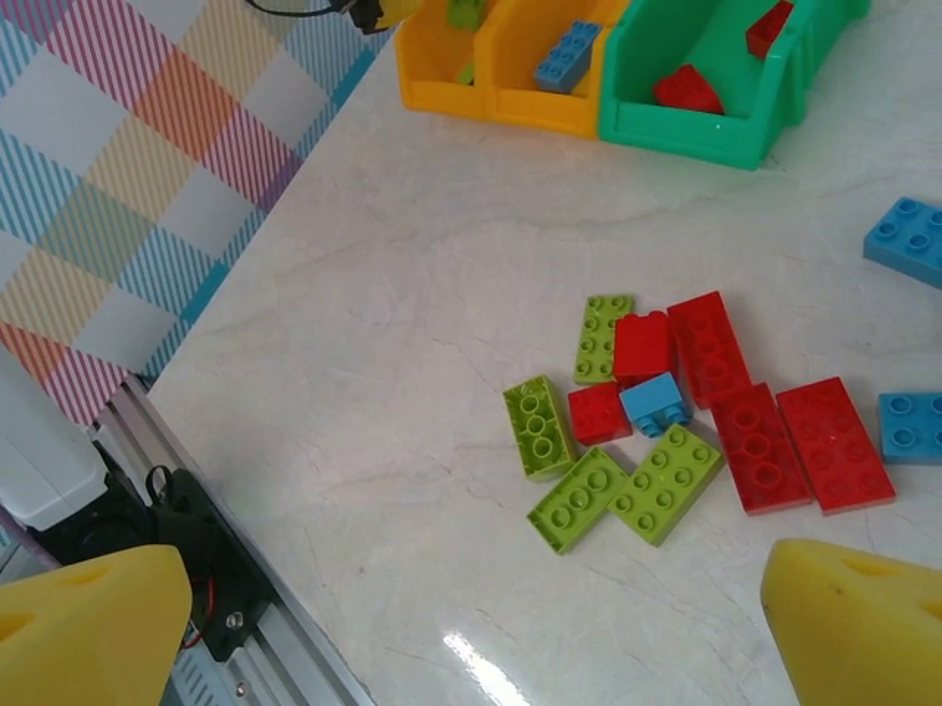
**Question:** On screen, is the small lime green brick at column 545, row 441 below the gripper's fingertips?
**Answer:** No.

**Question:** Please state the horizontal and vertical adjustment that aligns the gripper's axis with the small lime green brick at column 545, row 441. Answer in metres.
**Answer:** To center the small lime green brick at column 545, row 441 on the tool axis, the gripper moves 0.049 m right and 0.141 m down.

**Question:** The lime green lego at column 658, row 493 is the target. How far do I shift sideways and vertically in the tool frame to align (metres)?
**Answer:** To line the gripper up with the lime green lego at column 658, row 493 in its own frame, it should move 0.105 m right and 0.136 m down.

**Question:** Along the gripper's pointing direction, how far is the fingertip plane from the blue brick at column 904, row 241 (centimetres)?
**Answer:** Close to 23.5 cm.

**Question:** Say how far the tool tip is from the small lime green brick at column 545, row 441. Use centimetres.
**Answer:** 28.4 cm away.

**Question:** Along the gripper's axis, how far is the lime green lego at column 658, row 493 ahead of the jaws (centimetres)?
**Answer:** Still 18.4 cm.

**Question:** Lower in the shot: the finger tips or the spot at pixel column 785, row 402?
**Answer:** The finger tips are lower in the shot.

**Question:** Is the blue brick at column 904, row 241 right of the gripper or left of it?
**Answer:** Easy: right.

